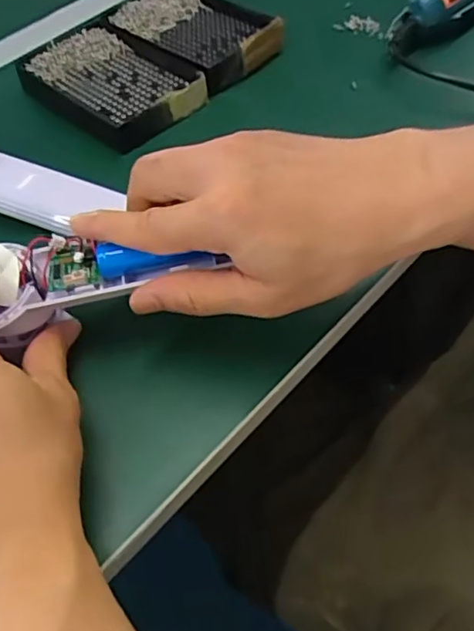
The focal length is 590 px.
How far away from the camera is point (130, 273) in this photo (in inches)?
12.13

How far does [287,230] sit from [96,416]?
14.2 cm

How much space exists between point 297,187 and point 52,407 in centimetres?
14.5

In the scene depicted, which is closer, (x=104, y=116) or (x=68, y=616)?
(x=68, y=616)

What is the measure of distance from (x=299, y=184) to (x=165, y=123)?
0.229 m

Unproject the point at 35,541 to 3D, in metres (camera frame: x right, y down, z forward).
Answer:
(-0.077, 0.086, 0.219)

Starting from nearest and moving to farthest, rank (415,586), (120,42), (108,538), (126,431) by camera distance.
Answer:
(108,538) < (126,431) < (415,586) < (120,42)

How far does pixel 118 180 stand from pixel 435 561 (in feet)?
1.137

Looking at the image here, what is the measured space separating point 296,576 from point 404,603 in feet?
0.231

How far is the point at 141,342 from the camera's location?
0.332 metres

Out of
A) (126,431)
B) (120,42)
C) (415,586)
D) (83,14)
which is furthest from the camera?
(83,14)

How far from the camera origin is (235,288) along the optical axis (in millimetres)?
274

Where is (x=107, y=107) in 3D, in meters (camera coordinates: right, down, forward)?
(-0.101, -0.161, 0.454)

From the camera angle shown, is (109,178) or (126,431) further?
(109,178)

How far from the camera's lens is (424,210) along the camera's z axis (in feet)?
0.868

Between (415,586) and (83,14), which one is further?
(83,14)

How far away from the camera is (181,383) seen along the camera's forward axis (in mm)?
321

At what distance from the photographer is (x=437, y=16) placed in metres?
0.489

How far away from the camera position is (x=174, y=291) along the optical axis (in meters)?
0.286

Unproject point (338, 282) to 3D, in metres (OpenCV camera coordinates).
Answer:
(0.047, -0.015, 0.272)

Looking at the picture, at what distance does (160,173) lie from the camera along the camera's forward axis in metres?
0.283

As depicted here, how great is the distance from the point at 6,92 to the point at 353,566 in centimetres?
47.5

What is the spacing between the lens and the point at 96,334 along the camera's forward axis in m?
0.333
